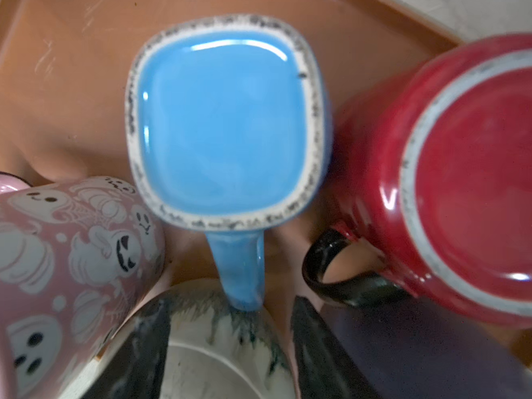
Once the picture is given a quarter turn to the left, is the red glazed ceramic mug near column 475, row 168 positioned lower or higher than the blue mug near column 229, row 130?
higher

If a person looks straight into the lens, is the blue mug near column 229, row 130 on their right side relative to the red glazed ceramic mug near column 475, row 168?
yes

